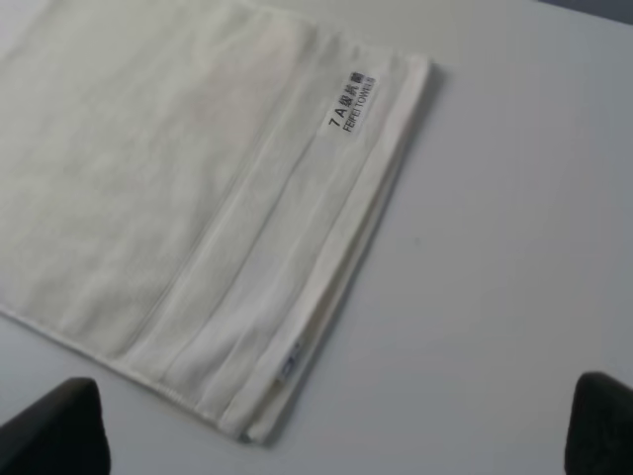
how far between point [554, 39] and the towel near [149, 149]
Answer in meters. Roughly 0.350 meters in a straight line.
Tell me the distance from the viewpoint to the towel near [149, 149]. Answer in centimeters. The camera is 48.4 centimeters from the towel near [149, 149].
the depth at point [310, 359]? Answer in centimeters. The depth is 40.7 centimeters.
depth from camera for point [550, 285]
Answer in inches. Its depth is about 16.4 inches.
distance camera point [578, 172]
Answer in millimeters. 452 millimeters.
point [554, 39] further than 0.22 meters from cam yes
